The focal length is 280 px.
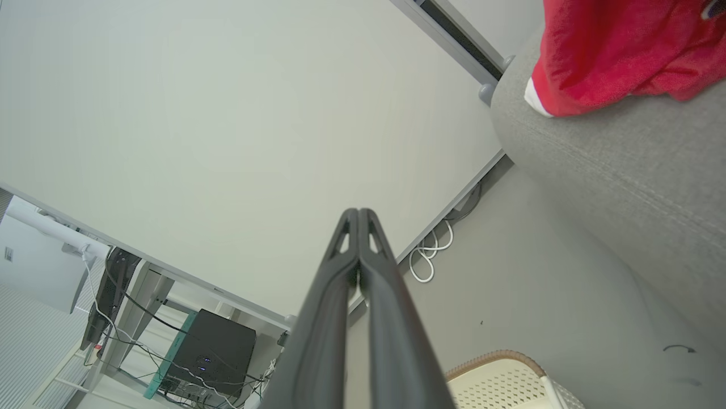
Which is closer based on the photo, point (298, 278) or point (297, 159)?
point (297, 159)

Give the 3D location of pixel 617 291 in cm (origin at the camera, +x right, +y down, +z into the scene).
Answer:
(42.6, 14.5, 43.9)

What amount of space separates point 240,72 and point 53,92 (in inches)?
17.97

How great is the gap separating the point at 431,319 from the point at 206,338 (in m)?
1.776

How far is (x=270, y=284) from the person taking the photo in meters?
0.936

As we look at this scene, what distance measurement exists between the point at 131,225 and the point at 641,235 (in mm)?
1072

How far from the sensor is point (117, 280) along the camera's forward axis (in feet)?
3.098

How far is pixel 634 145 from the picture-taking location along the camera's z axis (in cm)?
19.6

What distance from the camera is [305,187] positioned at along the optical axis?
0.773m

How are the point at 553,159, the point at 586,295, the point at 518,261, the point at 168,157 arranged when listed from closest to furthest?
the point at 553,159
the point at 586,295
the point at 518,261
the point at 168,157

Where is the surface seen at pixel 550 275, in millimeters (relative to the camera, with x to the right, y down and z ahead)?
(383, 147, 550)

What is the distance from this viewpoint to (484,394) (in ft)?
1.488

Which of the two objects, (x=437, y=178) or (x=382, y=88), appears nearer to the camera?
(x=382, y=88)

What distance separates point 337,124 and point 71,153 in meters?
0.698

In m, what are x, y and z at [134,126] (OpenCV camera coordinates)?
(-0.559, -0.188, 0.669)

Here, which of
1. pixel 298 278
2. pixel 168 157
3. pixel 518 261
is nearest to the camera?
pixel 518 261

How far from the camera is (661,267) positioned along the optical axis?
0.631 ft

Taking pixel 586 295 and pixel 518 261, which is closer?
pixel 586 295

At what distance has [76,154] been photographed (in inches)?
27.19

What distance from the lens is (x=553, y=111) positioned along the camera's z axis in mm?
256

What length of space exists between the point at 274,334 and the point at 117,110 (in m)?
1.609

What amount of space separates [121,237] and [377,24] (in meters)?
0.934

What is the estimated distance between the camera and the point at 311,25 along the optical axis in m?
0.593
